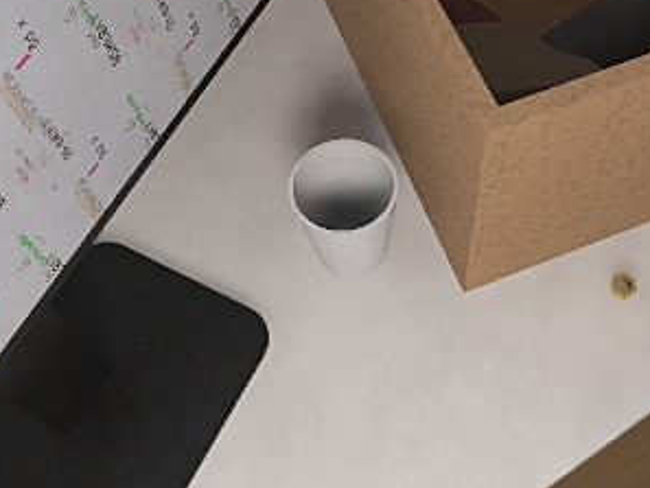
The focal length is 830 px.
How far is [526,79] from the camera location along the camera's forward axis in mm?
552

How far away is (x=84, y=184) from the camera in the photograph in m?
0.458

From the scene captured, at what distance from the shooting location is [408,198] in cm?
65.6

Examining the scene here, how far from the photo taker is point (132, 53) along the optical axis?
44.5 centimetres

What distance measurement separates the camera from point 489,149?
0.436 meters

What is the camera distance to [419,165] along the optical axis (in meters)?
0.609

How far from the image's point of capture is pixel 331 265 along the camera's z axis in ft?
1.988

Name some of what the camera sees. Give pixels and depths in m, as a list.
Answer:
- cup (344, 202): 0.624 m

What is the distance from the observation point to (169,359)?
0.607 metres

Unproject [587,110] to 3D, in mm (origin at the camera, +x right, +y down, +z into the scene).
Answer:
(142, -72, 436)

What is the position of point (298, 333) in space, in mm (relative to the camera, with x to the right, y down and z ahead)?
(-19, 65, 617)
